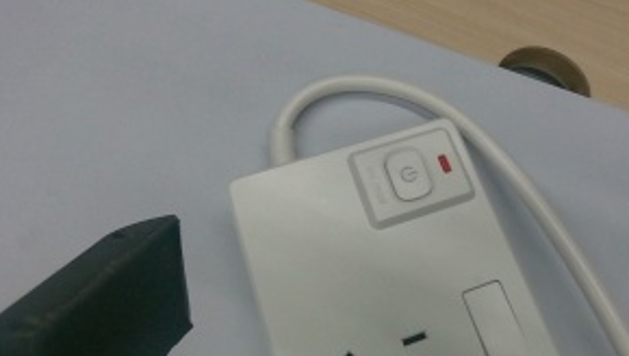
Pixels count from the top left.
more distant: the power strip seen at (389, 309) or the surface at (131, 166) - The surface at (131, 166).
larger camera distance the surface at (575, 189) or the surface at (61, 59) - The surface at (61, 59).
camera-nearest of the surface at (406, 74) and the surface at (597, 291) - The surface at (597, 291).
point-to-point distance the surface at (473, 213)–the power strip seen at (389, 309) - 0.043 m.
the surface at (319, 192) to the surface at (131, 166) dist - 0.083 m.
viewer distance to the surface at (473, 213) - 0.153 m.
